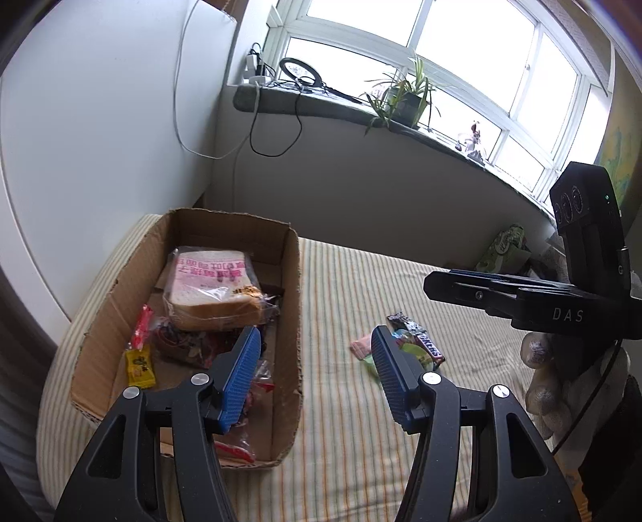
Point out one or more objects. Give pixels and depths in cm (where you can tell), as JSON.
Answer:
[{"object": "grey wall", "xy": [361, 180], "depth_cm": 70.9}, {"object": "wide window", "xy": [441, 60]}, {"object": "thin white cable", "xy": [174, 100]}, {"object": "ring light", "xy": [299, 72]}, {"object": "white wall", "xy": [100, 120]}, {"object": "dark sill", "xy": [321, 108], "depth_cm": 57.2}]

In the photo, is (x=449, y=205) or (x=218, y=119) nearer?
(x=218, y=119)

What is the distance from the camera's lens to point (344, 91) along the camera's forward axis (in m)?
1.11

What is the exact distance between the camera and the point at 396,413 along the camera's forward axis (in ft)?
0.24

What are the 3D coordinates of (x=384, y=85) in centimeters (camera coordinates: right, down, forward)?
(20.1, -53.9, 57.0)

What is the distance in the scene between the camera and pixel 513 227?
0.79m

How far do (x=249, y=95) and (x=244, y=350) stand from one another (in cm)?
67.1

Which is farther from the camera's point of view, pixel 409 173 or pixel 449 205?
pixel 449 205

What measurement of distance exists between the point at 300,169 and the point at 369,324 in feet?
1.75

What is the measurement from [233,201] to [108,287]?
1.855 ft

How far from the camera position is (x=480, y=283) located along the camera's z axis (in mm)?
127

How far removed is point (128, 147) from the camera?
0.24 meters

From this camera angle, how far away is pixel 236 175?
680 mm

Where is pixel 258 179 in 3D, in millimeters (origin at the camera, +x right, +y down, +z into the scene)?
(-173, -262, 692)

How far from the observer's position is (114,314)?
16.6 centimetres

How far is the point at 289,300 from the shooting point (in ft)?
0.79

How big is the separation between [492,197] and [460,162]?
220mm

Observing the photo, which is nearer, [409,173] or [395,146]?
[395,146]
